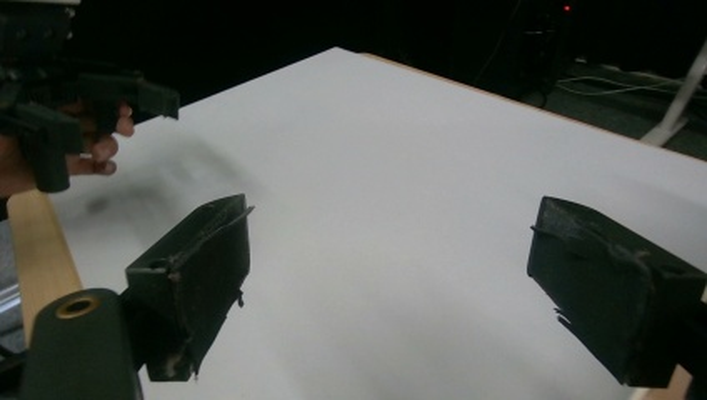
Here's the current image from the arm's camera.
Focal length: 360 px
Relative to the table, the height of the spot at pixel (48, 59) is 15.0cm.
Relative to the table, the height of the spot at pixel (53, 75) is 14.4cm.
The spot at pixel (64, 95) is 12.8cm above the table.
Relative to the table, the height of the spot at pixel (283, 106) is 0.0cm.
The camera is 23.5cm above the table.
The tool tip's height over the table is 15.5cm.
